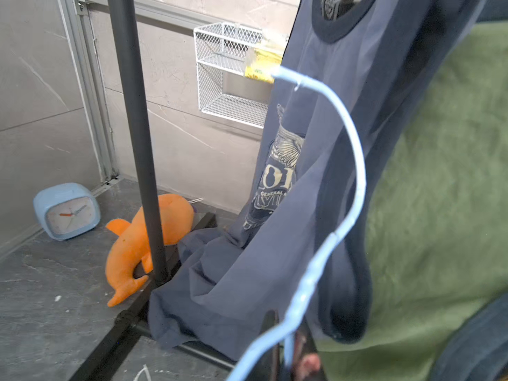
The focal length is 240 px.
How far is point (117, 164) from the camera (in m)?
0.71
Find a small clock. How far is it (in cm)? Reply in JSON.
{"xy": [66, 205], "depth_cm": 47.1}
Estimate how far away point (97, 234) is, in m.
0.52
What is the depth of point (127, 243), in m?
0.45
